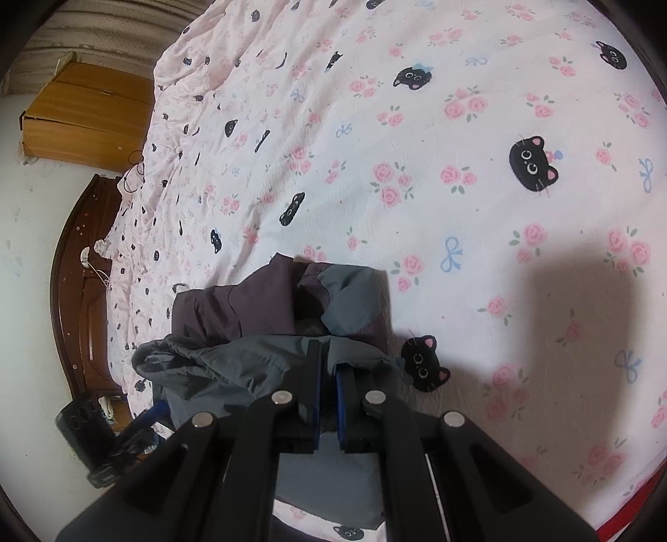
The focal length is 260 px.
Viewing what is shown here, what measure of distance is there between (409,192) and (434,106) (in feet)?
0.217

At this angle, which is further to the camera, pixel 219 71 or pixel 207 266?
pixel 219 71

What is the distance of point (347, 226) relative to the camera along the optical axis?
0.170 m

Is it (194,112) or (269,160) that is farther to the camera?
(194,112)

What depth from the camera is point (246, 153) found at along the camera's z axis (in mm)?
285

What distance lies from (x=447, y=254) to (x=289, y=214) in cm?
13.5

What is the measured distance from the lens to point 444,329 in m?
0.124

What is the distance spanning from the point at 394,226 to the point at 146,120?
198.5cm

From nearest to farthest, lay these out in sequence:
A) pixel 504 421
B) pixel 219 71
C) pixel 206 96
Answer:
pixel 504 421, pixel 219 71, pixel 206 96

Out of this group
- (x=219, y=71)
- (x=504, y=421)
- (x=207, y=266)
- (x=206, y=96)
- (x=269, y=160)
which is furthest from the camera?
(x=206, y=96)

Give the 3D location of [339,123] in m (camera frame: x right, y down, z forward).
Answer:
(0.011, -0.130, 0.184)

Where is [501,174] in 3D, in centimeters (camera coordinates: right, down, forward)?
(9.3, -5.6, 10.4)

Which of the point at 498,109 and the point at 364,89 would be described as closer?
the point at 498,109

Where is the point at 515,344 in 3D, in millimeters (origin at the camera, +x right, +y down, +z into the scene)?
(90, 31, 95)

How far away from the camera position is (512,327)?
0.097 metres

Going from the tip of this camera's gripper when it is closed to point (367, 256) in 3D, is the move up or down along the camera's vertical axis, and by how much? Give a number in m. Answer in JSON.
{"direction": "up", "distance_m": 0.051}

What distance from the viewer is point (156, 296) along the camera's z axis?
0.567 meters

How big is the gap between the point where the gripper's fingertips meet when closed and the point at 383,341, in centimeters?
3.4

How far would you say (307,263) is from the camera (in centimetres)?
18.6

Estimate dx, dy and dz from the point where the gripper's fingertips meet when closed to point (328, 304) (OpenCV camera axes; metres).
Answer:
(0.000, -0.021, 0.027)

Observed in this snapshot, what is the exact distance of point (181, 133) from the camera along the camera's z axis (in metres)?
0.602

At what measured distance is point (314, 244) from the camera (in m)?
0.188

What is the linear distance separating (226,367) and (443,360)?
125mm

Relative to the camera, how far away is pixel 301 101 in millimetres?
223

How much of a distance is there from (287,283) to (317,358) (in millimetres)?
73

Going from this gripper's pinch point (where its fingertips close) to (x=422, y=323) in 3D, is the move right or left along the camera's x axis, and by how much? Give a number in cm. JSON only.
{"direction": "right", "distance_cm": 5.2}

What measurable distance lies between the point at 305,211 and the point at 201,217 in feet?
0.822
